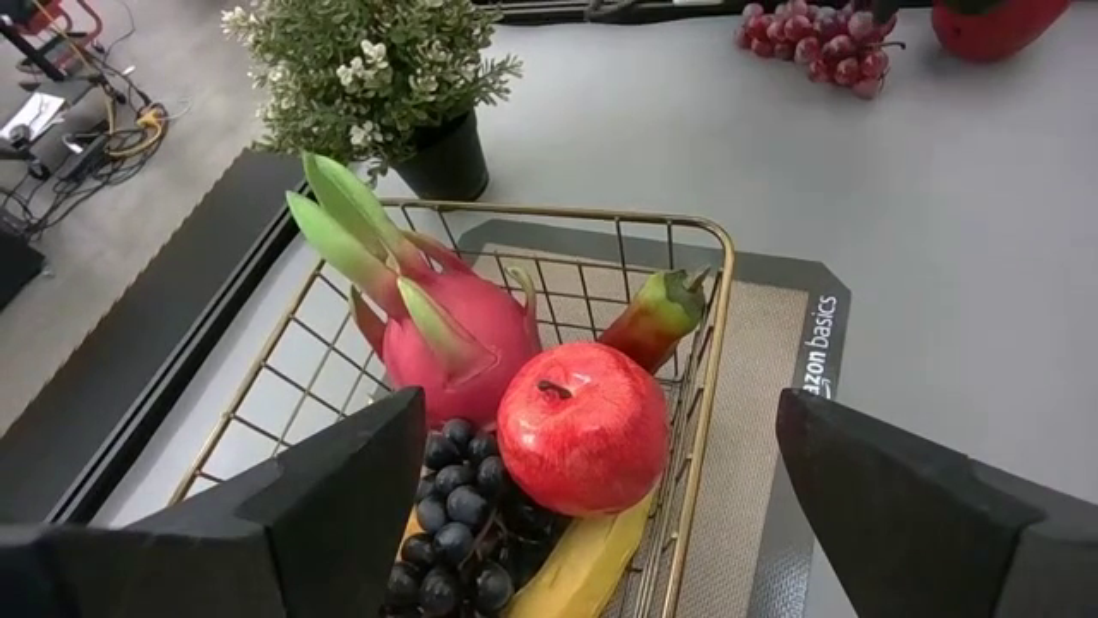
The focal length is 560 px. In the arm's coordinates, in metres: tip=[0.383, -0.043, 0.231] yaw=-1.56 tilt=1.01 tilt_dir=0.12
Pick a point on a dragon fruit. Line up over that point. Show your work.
Dragon fruit: at (436, 344)
Spot straight below the gripper: (656, 612)
Offset right in the picture ≈ -0.091 m
Offset up in the picture ≈ 0.104 m
Picture right, in the arm's axes = (cos(yaw), sin(yaw)) = (cos(-1.56), sin(-1.56)) = (0.011, -1.000)
Picture up, in the arm's axes = (-sin(yaw), cos(yaw)) = (1.000, 0.011)
Move = offset right * picture right + offset up * picture up = -0.091 * (0.011, -1.000) + 0.104 * (1.000, 0.011) = (0.103, 0.092) m
Target = tip + move = (0.383, -0.043) + (0.103, 0.092) = (0.486, 0.049) m
Distance to move = sqrt(0.103^2 + 0.092^2) = 0.138 m
Lined up before moving (within 0.02 m)? 0.138 >= 0.02, so no
